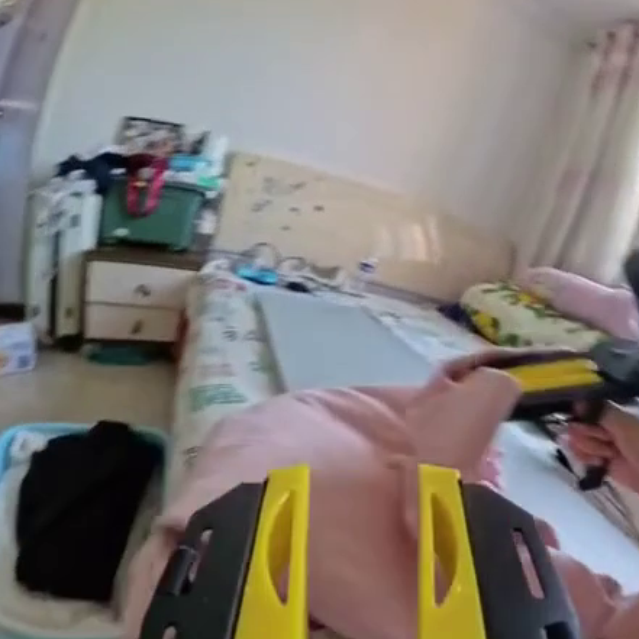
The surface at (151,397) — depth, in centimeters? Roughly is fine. Its depth is about 165 centimeters.
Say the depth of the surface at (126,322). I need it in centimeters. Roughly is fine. I'd estimate 188 centimeters.
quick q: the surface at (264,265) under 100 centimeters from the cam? no
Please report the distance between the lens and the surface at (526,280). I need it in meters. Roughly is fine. Estimated at 2.22 meters.
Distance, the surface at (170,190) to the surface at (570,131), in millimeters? Best guess: 2566 millimeters.
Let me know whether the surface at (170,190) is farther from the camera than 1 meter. yes
